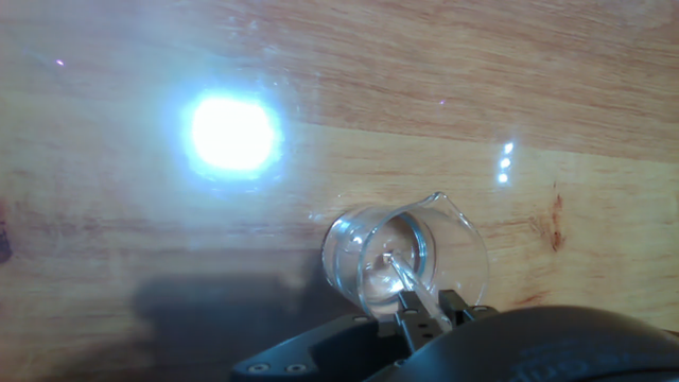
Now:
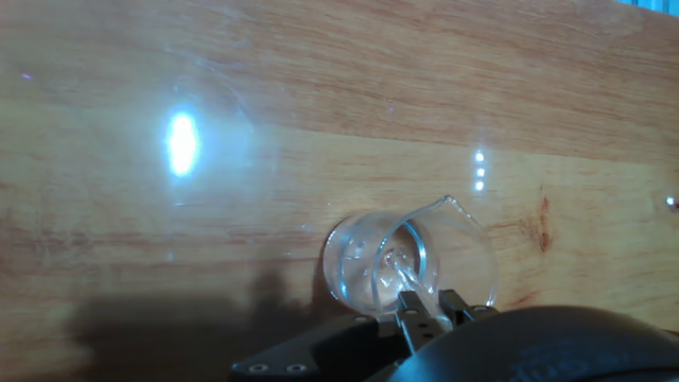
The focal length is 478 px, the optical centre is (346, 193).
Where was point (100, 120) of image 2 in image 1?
[111, 112]
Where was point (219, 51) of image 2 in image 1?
[225, 46]
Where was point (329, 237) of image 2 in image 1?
[330, 229]
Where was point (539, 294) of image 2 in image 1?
[549, 294]
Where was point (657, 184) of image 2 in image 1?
out of view
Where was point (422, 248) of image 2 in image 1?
[422, 244]
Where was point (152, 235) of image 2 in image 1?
[158, 222]
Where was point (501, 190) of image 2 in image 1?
[511, 187]
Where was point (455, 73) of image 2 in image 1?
[465, 67]
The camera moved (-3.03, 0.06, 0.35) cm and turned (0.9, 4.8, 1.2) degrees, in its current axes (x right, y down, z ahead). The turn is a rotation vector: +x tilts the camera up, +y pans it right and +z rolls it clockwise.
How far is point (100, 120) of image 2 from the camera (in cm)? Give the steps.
In image 1: (111, 112)
Lens distortion: small
Without the rotation = (111, 112) rotated by (-0.9, -4.8, -1.2) degrees = (58, 122)
Parallax in x = 58 − 100 = -42 px
Pixels from centre = 58 − 346 = -288 px
Depth = (focal length × move right − pixels from centre × move ahead) / parallax = (478 × (-3.03) − (-288) × 0.35) / (-42) = (-1448.34 − (-100.8)) / (-42) = -1347.54 / (-42) = 32.1 cm
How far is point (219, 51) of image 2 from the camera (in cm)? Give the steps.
In image 1: (225, 46)
Lens distortion: small
Without the rotation = (225, 46) rotated by (-0.9, -4.8, -1.2) degrees = (179, 54)
Parallax in x = 179 − 219 = -40 px
Pixels from centre = 179 − 346 = -167 px
Depth = (focal length × move right − pixels from centre × move ahead) / parallax = (478 × (-3.03) − (-167) × 0.35) / (-40) = (-1448.34 − (-58.45)) / (-40) = -1389.89 / (-40) = 34.7 cm
